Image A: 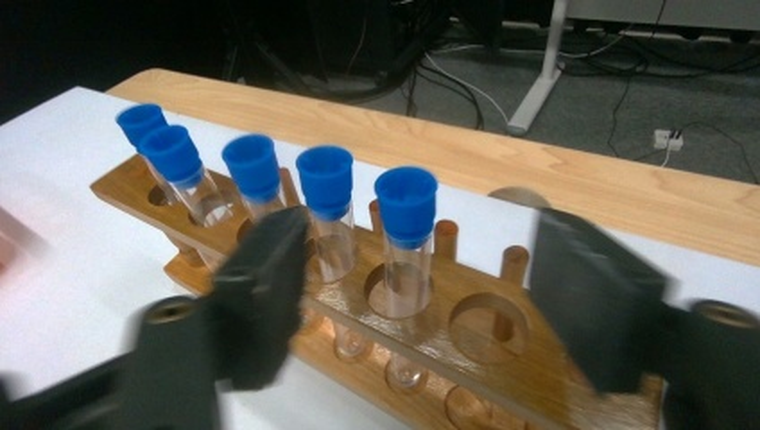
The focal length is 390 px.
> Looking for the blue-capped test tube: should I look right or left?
left
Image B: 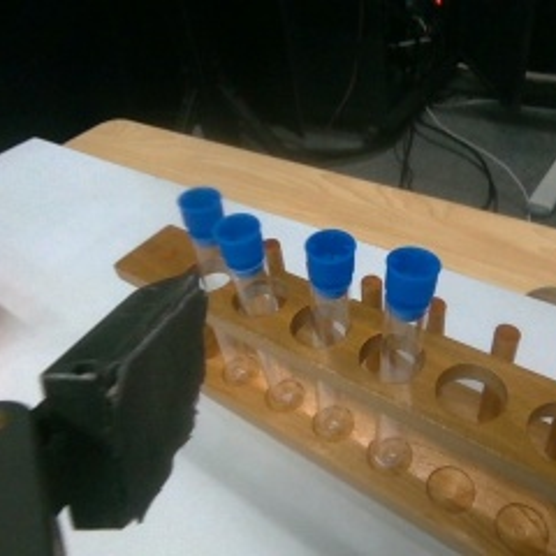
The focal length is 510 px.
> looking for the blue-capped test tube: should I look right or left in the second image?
right
